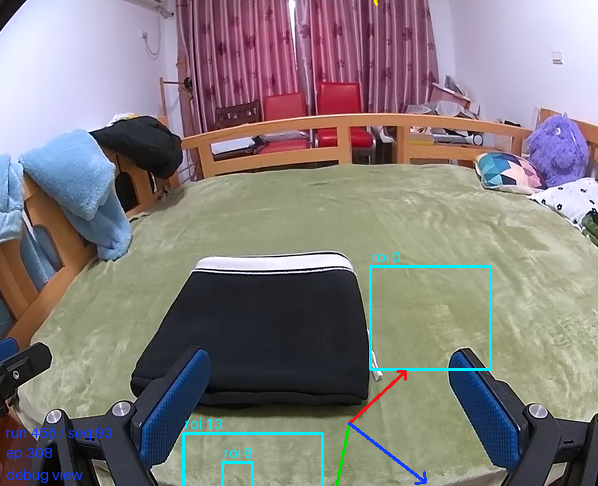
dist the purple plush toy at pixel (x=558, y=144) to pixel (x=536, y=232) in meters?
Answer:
0.649
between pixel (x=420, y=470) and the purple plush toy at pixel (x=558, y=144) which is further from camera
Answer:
purple plush toy at pixel (x=558, y=144)
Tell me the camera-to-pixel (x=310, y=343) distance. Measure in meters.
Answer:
0.344
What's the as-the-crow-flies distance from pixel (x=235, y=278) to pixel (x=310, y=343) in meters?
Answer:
0.187
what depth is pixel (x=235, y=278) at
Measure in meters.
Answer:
0.469
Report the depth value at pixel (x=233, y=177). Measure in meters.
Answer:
1.262
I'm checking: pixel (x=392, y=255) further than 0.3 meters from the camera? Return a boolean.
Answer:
true
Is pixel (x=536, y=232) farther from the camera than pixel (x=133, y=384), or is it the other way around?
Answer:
pixel (x=536, y=232)
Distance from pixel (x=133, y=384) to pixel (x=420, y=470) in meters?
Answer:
0.371
